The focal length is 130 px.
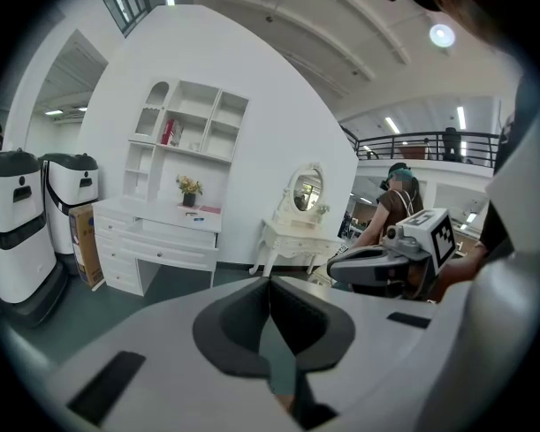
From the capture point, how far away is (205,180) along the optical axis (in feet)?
4.264

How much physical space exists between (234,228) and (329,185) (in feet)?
4.846

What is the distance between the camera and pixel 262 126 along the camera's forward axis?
52.20 inches

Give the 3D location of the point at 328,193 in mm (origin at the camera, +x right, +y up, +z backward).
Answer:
(878, 346, -1897)

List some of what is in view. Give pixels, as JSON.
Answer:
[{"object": "desk", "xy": [163, 239]}]

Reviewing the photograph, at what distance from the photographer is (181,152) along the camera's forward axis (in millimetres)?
1084

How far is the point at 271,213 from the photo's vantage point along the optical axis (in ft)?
5.449

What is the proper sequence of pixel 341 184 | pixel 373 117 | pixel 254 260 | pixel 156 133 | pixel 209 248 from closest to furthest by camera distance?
1. pixel 209 248
2. pixel 156 133
3. pixel 254 260
4. pixel 341 184
5. pixel 373 117

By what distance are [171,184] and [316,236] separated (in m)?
1.700

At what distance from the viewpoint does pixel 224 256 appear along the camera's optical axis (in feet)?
5.159

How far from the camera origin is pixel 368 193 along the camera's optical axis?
4515 mm

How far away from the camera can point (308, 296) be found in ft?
0.235

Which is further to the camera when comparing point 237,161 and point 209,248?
point 237,161

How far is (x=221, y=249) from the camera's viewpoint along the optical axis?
1.529 meters

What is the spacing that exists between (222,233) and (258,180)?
2.436 ft

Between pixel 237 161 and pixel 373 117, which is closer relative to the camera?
pixel 237 161

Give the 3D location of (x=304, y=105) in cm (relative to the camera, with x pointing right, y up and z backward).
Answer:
(45.2, 144.2, -141.3)

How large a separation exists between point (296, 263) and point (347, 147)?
206.5cm
